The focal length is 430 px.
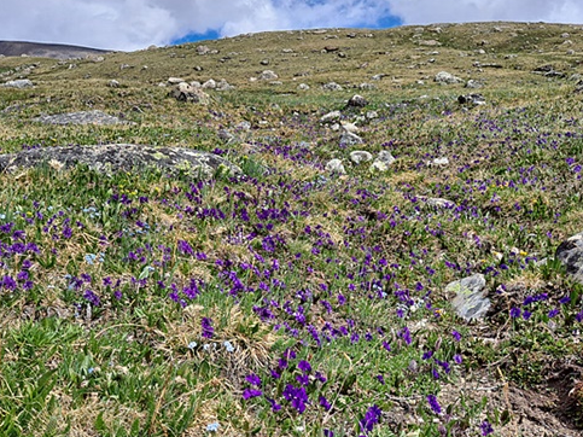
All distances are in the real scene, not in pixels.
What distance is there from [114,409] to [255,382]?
111 centimetres

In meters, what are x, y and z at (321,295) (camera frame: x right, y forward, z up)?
(0.44, 6.24, -1.12)

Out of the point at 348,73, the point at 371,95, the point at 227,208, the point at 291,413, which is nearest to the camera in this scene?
the point at 291,413

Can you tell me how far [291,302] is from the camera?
5.68m

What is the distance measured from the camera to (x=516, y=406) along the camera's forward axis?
446 centimetres

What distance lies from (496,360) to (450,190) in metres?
7.63

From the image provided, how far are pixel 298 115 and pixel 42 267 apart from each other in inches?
1002

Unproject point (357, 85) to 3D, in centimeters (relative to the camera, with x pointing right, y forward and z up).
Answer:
(703, 4630, 1412)

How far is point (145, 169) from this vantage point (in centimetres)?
860

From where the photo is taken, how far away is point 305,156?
1621 cm

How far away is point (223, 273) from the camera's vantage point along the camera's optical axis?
5.67m

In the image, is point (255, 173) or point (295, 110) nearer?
point (255, 173)

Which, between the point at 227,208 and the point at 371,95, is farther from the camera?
the point at 371,95

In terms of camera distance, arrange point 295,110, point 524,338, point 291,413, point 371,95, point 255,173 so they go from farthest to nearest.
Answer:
point 371,95 → point 295,110 → point 255,173 → point 524,338 → point 291,413

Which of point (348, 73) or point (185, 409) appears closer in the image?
point (185, 409)

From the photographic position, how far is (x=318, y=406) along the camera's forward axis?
3.74 m

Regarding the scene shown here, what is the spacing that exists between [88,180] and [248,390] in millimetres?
5821

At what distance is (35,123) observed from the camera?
709 inches

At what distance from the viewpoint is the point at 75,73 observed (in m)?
73.7

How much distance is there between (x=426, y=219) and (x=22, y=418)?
27.7 ft

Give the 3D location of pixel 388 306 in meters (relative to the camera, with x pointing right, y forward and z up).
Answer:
(1.40, 6.22, -1.27)

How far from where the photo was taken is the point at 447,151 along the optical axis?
15.6 meters

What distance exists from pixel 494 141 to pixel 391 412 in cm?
1370
